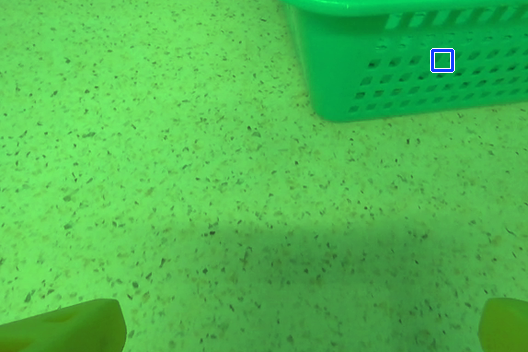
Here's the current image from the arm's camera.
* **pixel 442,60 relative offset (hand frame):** right: 7.0 cm, up: 4.8 cm, forward: 11.8 cm
